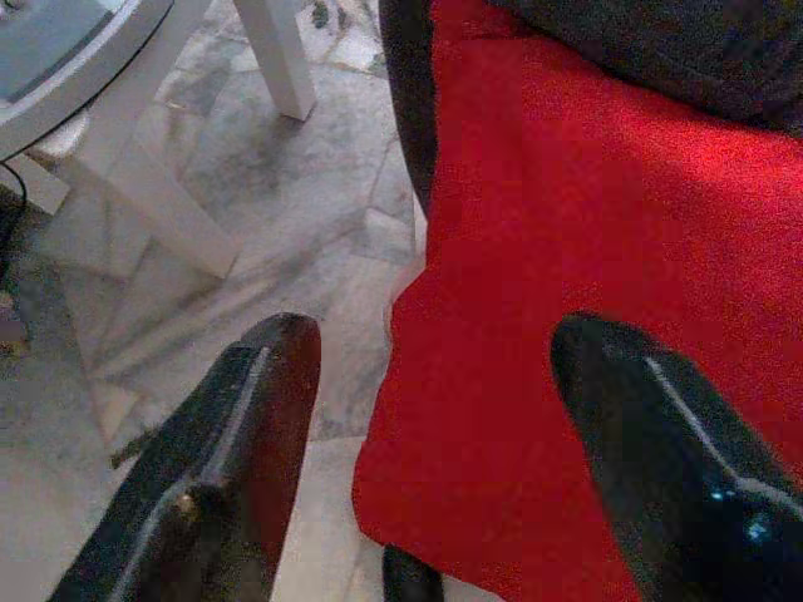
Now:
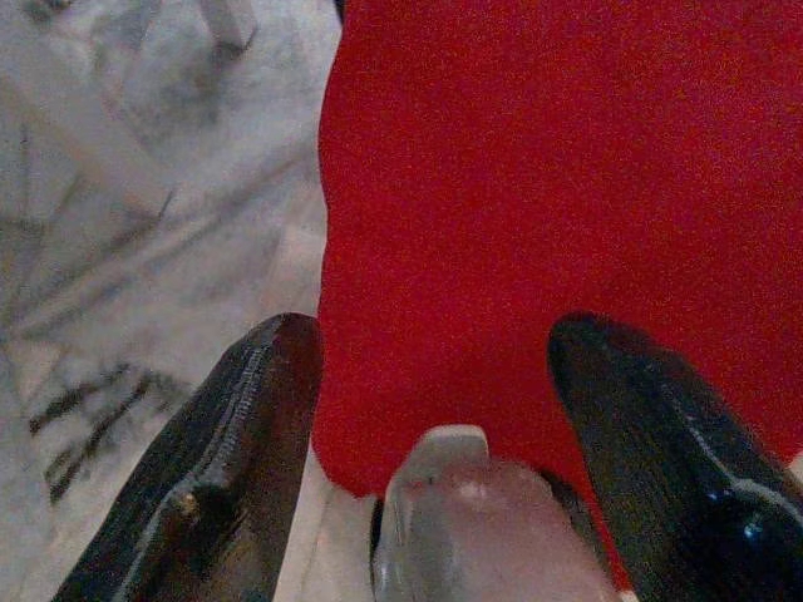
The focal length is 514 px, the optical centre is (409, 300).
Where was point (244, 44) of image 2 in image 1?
[303, 118]
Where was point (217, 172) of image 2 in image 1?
[276, 239]
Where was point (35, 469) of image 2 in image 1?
hidden
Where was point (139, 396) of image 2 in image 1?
hidden
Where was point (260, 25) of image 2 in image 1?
[318, 100]
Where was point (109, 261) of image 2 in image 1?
[180, 316]
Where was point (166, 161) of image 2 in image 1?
[231, 225]
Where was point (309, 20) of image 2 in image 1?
[362, 97]
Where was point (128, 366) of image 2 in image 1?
hidden
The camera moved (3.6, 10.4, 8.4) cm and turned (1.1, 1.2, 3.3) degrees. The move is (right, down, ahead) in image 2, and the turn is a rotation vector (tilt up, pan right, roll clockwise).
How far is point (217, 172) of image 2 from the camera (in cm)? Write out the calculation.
Same point in image 1: (276, 239)
Lens distortion: small
Corrected for the turn = (276, 239) rotated by (-1.1, -1.2, -3.3) degrees = (262, 257)
Shift in y = 257 - 172 = 85 px
Pixels from centre = 257 - 300 = -43 px
Depth = (focal length × move down - pixels from centre × move ahead) / shift = (514 × 10.4 - (-43) × 8.4) / 85 = (5345.6 - (-361.2)) / 85 = 5706.8 / 85 = 67.1 cm
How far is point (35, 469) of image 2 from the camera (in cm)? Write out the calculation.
Same point in image 1: hidden, so can't triangulate
Depth by eye ≈ 55.3 cm
